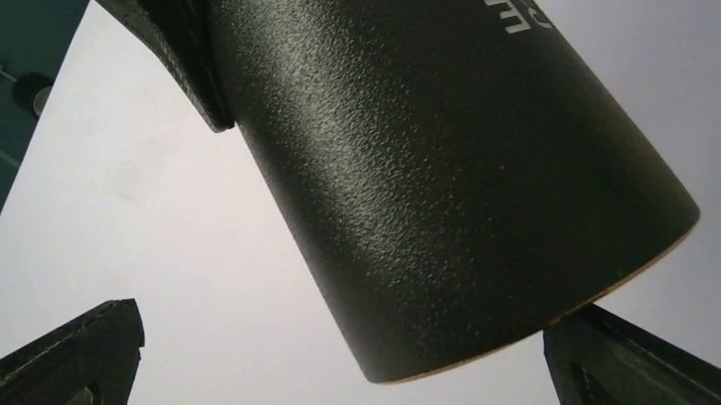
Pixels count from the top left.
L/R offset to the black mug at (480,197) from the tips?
Right: 0.026 m
